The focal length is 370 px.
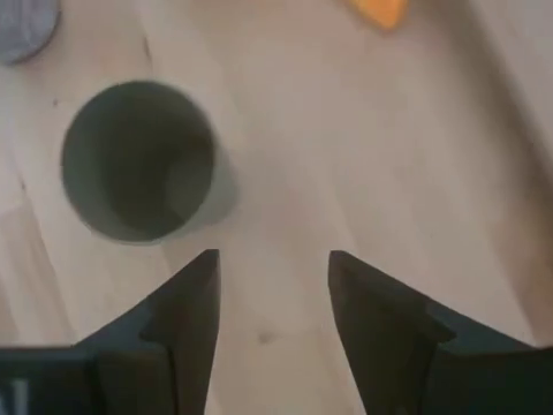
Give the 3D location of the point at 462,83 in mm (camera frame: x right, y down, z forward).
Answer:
(140, -93, 292)

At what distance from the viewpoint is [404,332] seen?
6.6cm

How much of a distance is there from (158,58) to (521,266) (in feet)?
1.049

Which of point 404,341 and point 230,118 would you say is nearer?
point 404,341

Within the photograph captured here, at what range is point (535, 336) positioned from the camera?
28.1 cm

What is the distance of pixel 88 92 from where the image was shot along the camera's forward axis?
0.970 feet

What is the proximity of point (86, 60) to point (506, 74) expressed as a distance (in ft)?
1.077

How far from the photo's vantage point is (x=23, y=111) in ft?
0.970

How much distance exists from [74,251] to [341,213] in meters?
0.214

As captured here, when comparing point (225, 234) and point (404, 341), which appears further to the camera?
point (225, 234)

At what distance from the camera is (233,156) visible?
293 mm

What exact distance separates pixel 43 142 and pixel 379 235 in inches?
11.02

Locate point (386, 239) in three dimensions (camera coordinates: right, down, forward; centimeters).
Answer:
(8.2, 2.4, 28.7)

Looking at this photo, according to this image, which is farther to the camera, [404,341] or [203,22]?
[203,22]

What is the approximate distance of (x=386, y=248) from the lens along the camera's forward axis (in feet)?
0.941

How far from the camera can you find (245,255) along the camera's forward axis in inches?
11.33

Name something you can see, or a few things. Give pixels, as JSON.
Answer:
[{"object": "olive cup", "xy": [138, 161]}]

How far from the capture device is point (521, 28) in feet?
0.811
